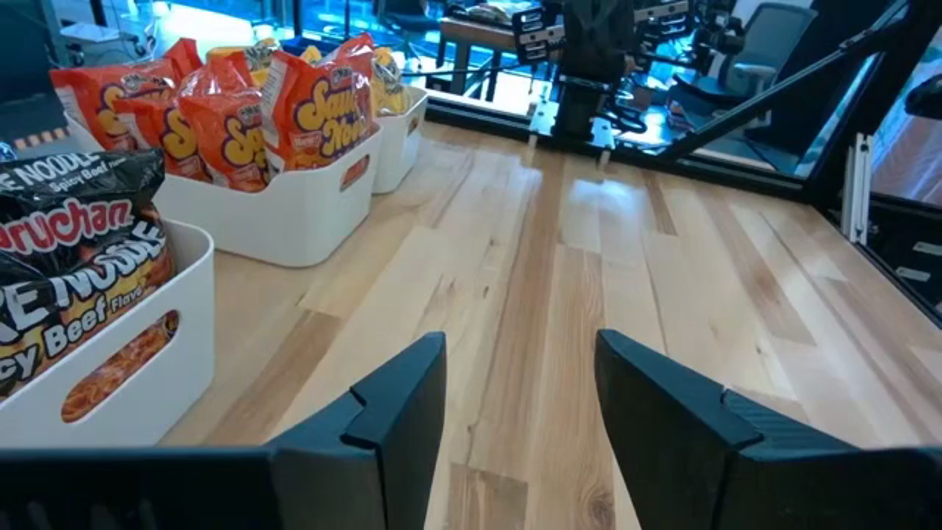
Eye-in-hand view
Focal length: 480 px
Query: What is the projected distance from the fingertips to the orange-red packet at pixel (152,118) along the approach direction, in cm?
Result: about 23.2cm
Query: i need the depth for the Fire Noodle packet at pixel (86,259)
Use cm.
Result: about 19.1cm
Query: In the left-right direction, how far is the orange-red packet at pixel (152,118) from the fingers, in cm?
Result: left by 22.6cm
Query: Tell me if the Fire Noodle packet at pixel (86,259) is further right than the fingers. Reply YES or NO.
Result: NO
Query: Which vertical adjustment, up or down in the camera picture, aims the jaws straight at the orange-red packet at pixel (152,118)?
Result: up
